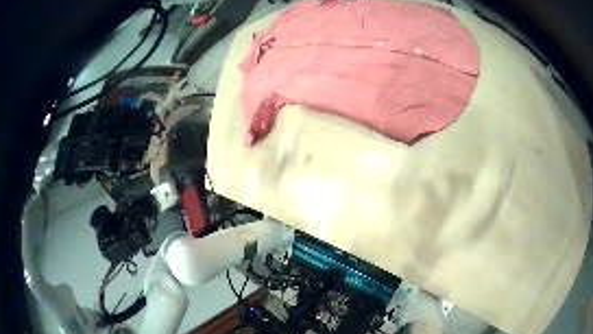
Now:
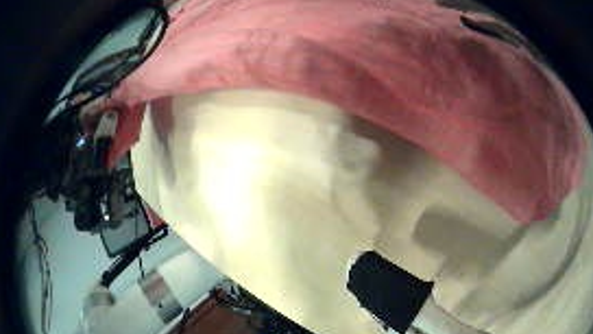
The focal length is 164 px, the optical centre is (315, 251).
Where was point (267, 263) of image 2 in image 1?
[330, 208]
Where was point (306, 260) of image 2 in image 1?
[351, 200]
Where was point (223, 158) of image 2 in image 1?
[315, 160]
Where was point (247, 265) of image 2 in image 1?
[316, 213]
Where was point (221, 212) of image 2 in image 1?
[307, 186]
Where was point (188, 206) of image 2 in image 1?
[279, 186]
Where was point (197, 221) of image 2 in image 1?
[284, 195]
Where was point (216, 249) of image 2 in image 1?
[295, 210]
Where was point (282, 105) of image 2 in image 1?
[344, 142]
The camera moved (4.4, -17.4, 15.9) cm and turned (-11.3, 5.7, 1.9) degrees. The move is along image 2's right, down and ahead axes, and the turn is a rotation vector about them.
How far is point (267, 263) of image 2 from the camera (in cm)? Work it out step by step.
In image 1: (330, 208)
Lens distortion: small
With the camera's turn undone = (330, 208) rotated by (11.3, -5.7, -1.9) degrees = (312, 171)
Shift in y = 171 - 263 = -92 px
Pixels from centre = 171 - 251 = -80 px
Depth = (focal length · move down - pixels from centre · move ahead) / shift = (164 · (-17.4) - (-80) · 15.9) / (-92) = (-2853.6 - (-1272)) / (-92) = -1581.6 / (-92) = 17.2 cm
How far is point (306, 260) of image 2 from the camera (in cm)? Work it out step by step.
In image 1: (351, 200)
Lens distortion: small
With the camera's turn undone = (351, 200) rotated by (11.3, -5.7, -1.9) degrees = (334, 162)
Shift in y = 162 - 260 = -98 px
Pixels from centre = 162 - 251 = -89 px
Depth = (focal length · move down - pixels from centre · move ahead) / shift = (164 · (-17.4) - (-89) · 15.9) / (-98) = (-2853.6 - (-1415.1)) / (-98) = -1438.5 / (-98) = 14.7 cm
